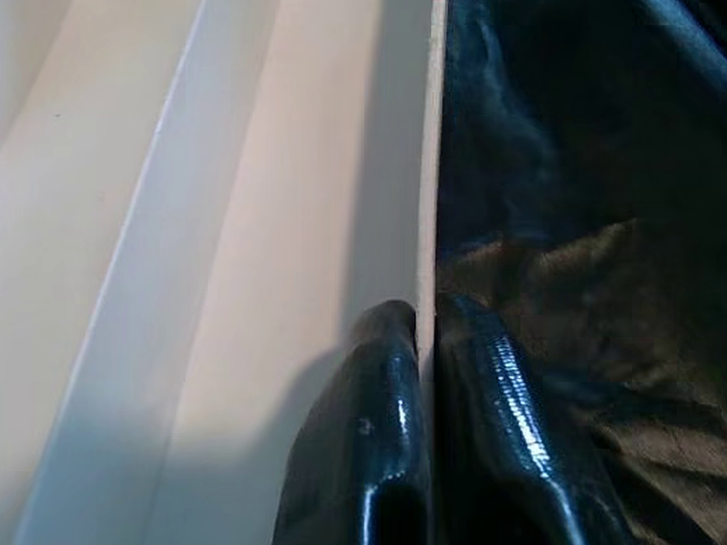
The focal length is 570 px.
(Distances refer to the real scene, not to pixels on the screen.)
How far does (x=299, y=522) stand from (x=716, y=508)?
0.074 metres

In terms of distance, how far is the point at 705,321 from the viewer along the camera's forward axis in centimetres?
10.6

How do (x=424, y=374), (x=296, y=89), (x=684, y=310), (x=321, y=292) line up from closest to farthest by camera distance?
(x=424, y=374)
(x=684, y=310)
(x=321, y=292)
(x=296, y=89)

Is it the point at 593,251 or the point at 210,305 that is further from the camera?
the point at 210,305

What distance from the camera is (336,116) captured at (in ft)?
0.558

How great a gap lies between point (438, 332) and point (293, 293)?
6.7cm

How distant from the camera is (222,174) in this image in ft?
0.530

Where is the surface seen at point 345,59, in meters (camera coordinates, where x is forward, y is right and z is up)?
(0.182, -0.006, 0.071)

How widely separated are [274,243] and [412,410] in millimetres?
93

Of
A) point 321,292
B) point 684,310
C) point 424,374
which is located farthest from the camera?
point 321,292

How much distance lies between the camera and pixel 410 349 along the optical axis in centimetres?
7.7

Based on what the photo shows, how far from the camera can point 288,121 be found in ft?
0.567

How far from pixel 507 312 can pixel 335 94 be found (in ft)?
0.323

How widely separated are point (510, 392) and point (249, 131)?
0.134 metres

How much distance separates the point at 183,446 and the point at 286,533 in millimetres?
72

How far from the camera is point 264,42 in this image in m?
0.194

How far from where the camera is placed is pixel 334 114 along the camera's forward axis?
171 mm

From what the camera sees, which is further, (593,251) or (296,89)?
(296,89)

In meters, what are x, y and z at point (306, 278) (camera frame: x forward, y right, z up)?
(0.141, -0.014, -0.001)

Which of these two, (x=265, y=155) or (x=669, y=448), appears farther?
(x=265, y=155)

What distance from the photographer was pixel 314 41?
0.190 m

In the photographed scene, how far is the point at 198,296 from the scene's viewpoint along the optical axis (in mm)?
146

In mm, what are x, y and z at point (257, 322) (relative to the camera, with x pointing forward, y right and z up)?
(140, -27, -12)
